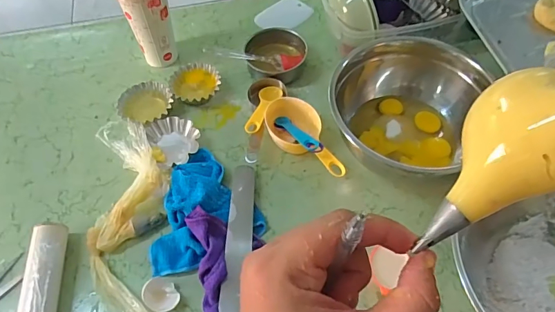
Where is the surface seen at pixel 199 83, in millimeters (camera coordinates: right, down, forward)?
(-142, -134, 747)

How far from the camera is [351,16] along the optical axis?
71.2cm

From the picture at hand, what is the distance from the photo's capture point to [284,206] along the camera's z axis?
63.6cm

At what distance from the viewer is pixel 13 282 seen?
568 mm

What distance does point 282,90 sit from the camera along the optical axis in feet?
2.39

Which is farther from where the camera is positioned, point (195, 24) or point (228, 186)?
point (195, 24)

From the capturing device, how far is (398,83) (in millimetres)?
611

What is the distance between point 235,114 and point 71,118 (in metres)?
0.29

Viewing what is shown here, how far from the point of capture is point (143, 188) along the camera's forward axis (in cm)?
60.7

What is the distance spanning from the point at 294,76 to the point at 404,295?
62.0 centimetres

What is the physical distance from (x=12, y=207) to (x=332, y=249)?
618mm

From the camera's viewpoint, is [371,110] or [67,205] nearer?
[67,205]

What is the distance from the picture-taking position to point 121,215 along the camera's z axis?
0.59 meters

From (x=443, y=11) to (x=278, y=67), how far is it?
309mm

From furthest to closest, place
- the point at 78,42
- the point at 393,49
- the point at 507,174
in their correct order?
the point at 78,42 → the point at 393,49 → the point at 507,174

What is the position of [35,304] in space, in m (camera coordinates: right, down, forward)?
(-0.305, 0.188, 0.514)

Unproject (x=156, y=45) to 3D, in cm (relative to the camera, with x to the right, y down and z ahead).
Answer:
(-22.1, -20.1, 74.3)

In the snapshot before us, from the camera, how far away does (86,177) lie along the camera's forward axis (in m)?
0.66

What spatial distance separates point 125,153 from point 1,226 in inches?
8.11

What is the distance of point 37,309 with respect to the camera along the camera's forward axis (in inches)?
20.19

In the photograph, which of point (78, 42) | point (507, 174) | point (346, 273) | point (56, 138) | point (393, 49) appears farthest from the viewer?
point (78, 42)

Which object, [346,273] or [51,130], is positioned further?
[51,130]

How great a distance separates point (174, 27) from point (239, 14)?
14.3 cm
